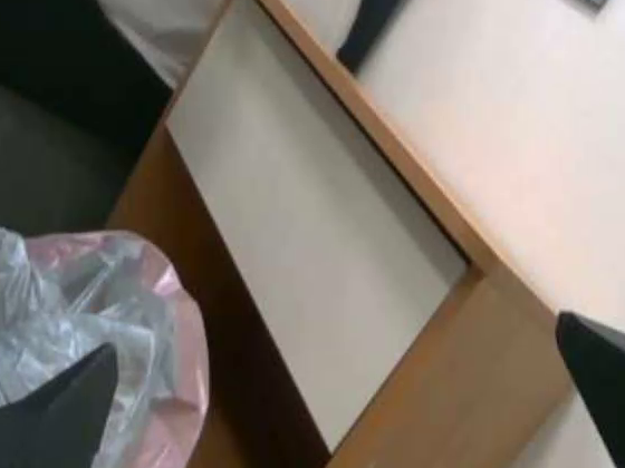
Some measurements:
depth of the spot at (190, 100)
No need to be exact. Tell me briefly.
Measured from the camera, the spot at (190, 100) is 62 cm away.

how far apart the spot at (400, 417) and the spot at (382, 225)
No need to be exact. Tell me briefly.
Measured in 3D, the distance from the spot at (400, 417) to the spot at (382, 225) is 11 cm.

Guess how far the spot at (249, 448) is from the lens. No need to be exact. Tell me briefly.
The range from the camera to the spot at (249, 448) is 75 cm.

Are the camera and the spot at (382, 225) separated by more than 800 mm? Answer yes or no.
No

